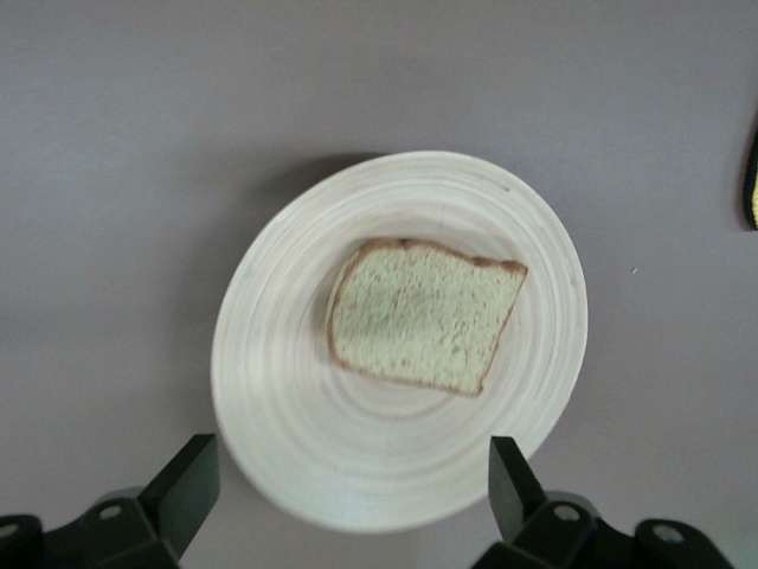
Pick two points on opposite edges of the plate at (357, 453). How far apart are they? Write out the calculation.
Physical size ≈ 29.7 cm
Opposite edges: (245, 473), (549, 207)
Size in pixels = √((549 - 245)² + (473 - 207)²) = 404 px
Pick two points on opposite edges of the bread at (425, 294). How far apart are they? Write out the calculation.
Physical size ≈ 11.2 cm
Opposite edges: (405, 381), (438, 243)
Size in pixels = √((438 - 405)² + (381 - 243)²) = 142 px
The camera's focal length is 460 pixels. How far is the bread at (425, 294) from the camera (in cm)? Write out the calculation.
Depth = focal length · physical size / size in pixels = 460 · 11.2 / 142 = 36.3 cm
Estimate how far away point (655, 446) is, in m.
0.526
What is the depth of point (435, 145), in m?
0.356
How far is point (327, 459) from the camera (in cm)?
37.0
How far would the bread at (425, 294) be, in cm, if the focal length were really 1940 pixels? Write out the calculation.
Depth = focal length · physical size / size in pixels = 1940 · 11.2 / 142 = 153.0 cm
